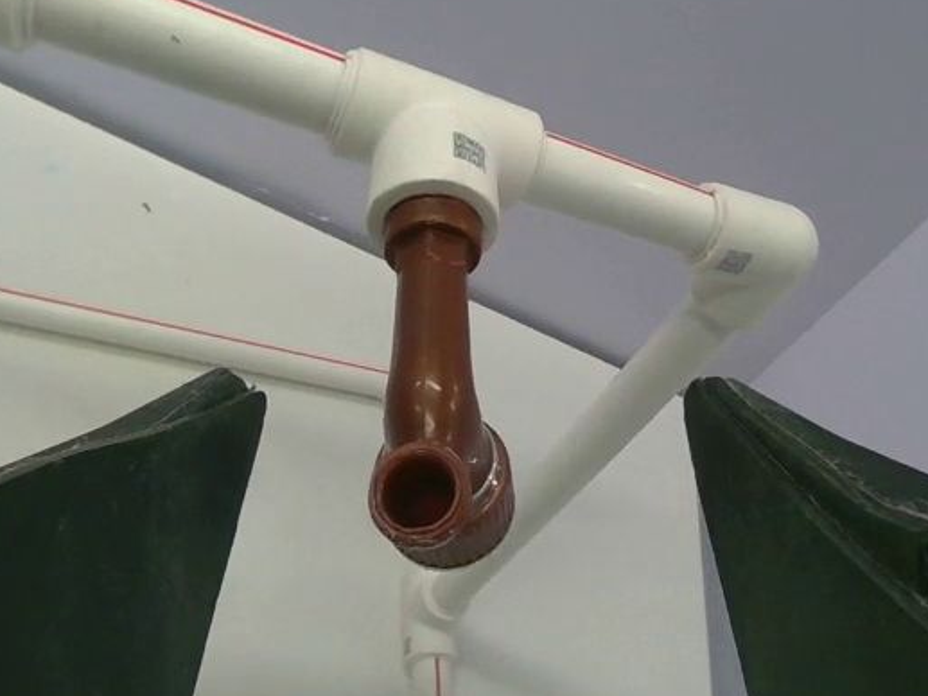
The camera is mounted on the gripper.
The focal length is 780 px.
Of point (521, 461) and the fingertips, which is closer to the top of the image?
The fingertips.
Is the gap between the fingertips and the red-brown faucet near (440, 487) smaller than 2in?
Yes.
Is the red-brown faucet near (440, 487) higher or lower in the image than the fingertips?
Lower.
